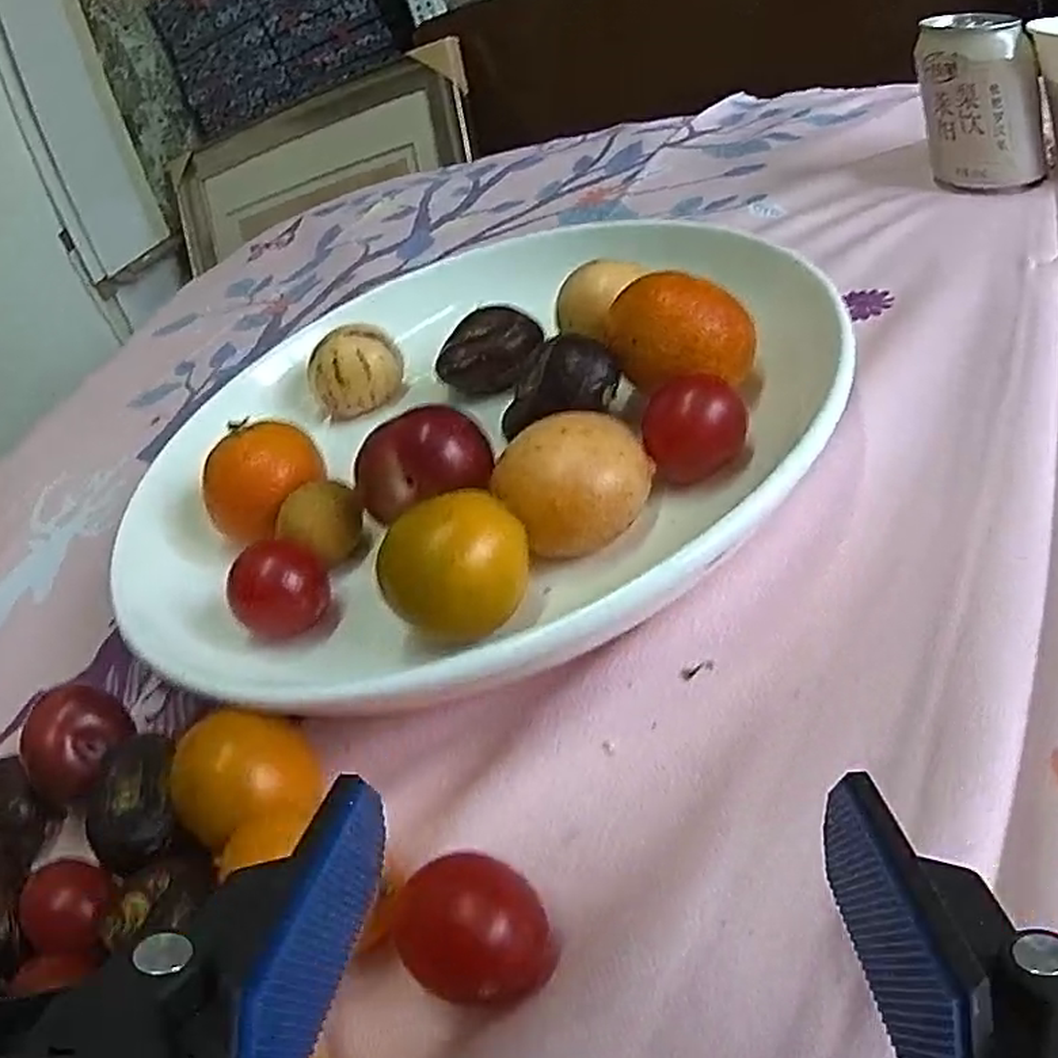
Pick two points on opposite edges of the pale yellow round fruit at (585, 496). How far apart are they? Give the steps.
True size ≈ 3.8 cm
Opposite edges: (536, 422), (614, 538)
Apparent size = √((614 − 536)² + (538 − 422)²) = 140 px
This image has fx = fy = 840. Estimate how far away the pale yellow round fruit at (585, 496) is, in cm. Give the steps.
Distance from the camera = focal length × true size / apparent size = 840 × 3.8 / 140 = 22.8 cm
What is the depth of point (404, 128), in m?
1.174
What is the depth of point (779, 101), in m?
0.565
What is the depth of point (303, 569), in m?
0.223
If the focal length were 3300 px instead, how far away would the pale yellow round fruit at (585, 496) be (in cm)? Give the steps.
Distance from the camera = focal length × true size / apparent size = 3300 × 3.8 / 140 = 89.6 cm
